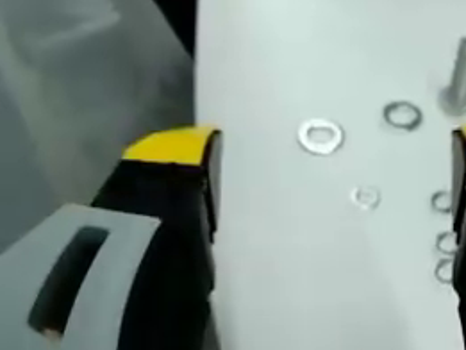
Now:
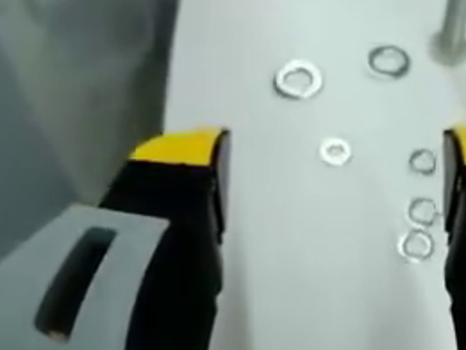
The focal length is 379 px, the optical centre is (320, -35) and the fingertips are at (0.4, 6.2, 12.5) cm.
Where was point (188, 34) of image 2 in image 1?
[208, 93]
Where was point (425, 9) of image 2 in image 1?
[432, 66]
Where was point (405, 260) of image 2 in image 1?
[438, 286]
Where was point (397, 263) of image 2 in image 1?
[430, 289]
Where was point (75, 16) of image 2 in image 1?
[86, 67]
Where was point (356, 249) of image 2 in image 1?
[391, 280]
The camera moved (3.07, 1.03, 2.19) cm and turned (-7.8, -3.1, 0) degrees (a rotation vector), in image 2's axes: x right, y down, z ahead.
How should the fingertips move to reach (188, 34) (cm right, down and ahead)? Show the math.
Same point in image 1: (208, 93)
Lens distortion: noticeable, but triangulation still works here
With the camera's turn undone = (208, 93) rotated by (7.8, 3.1, 0) degrees = (233, 36)
Shift in x = 233 - 188 = 45 px
Pixels from centre = 233 - 320 = -87 px
Depth = (focal length × move right - pixels from centre × move ahead) / shift = (379 × 3.07 - (-87) × 2.19) / 45 = (1163.53 - (-190.53)) / 45 = 1354.06 / 45 = 30.1 cm
Right of the camera ≈ -11.1 cm
Down from the camera ≈ 5.8 cm
From the fingertips = (right, down, depth) - fingertips = (-11.1, 5.8, 30.1) - (0.4, 6.2, 12.5) = (-11.5, -0.4, 17.6) cm
Between the fingers? no
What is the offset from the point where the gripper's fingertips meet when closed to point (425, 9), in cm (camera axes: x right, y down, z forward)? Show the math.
Same point in image 1: (432, 66)
Lens distortion: too large to triangulate
Estimated depth ≈ 32.8 cm
Right of the camera ≈ 9.4 cm
Down from the camera ≈ 4.0 cm
From the fingertips = (right, down, depth) - fingertips = (9.4, 4.0, 32.8) - (0.4, 6.2, 12.5) = (9.0, -2.2, 20.3) cm
Between the fingers? no
